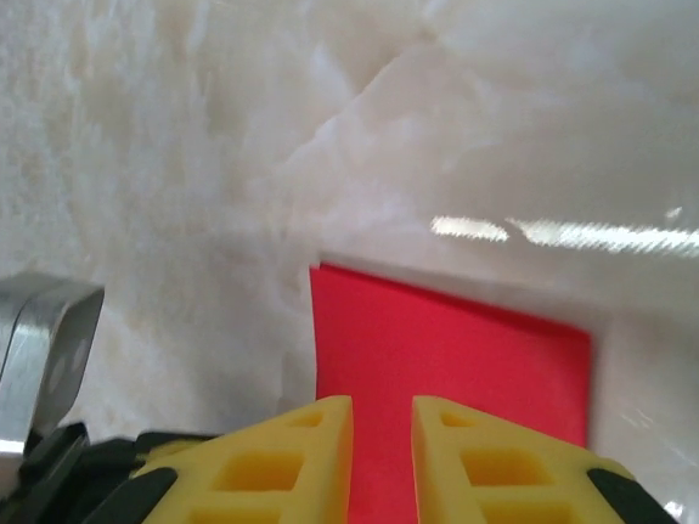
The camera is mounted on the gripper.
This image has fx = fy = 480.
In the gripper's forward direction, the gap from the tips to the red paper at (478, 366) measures 3.2 centimeters.
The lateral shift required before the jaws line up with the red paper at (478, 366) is 2.6 centimeters to the right.
